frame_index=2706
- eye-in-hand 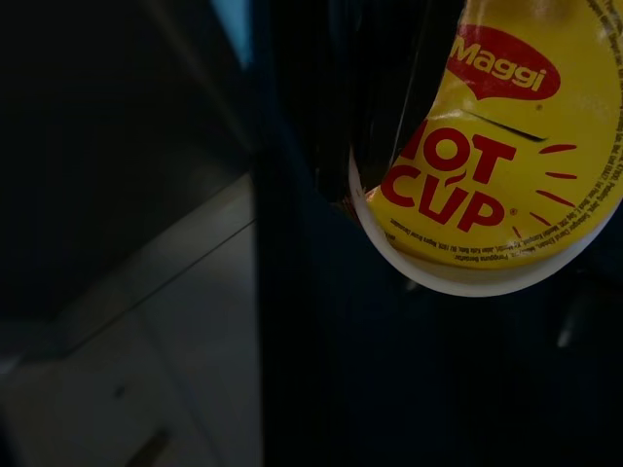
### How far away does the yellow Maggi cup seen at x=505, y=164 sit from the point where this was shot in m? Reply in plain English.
Estimated at 0.112 metres.

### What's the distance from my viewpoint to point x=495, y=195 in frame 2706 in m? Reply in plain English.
0.114 metres from the camera.

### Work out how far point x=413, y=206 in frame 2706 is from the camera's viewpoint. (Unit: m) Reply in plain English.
0.116 metres or so.

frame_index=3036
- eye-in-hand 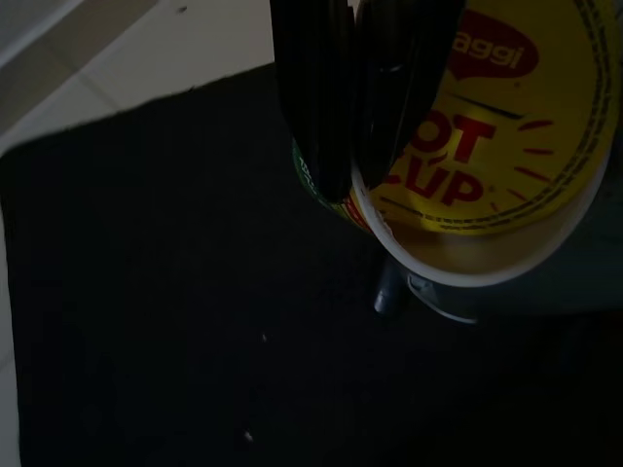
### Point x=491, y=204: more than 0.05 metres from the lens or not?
Yes.

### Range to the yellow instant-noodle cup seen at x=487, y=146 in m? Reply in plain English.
It's roughly 0.116 metres from the lens.

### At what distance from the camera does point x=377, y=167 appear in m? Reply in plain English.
Roughly 0.087 metres.

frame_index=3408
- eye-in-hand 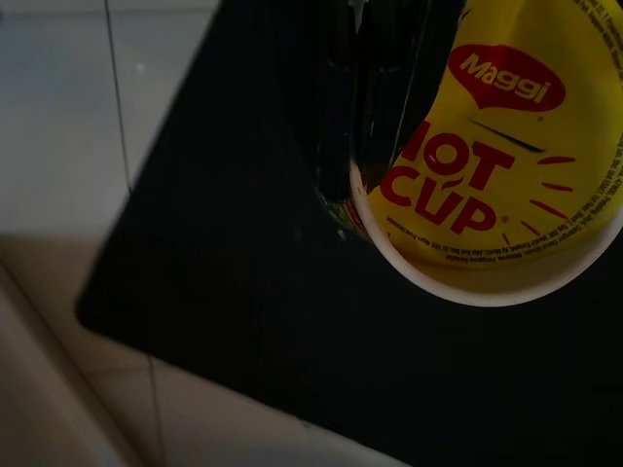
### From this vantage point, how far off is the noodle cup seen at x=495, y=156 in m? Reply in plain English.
About 0.120 metres from the camera.

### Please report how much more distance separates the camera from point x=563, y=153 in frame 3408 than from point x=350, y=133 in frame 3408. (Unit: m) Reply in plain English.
Close to 0.035 metres.

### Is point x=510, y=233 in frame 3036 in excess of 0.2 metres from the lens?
No.

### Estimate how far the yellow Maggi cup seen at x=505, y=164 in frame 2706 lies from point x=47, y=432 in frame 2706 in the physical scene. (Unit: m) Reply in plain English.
Around 1.068 metres.

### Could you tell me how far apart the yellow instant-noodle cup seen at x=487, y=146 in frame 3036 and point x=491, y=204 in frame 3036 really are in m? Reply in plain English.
Best guess: 0.018 metres.

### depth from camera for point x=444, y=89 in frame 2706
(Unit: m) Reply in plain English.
0.109 metres, roughly.

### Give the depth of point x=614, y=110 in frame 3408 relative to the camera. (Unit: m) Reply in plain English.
0.102 metres or so.

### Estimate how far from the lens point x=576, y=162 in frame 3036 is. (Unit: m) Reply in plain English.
About 0.106 metres from the camera.

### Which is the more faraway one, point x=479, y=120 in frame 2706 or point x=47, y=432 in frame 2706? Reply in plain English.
It's point x=47, y=432 in frame 2706.

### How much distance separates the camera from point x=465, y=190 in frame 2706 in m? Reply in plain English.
0.114 metres from the camera.

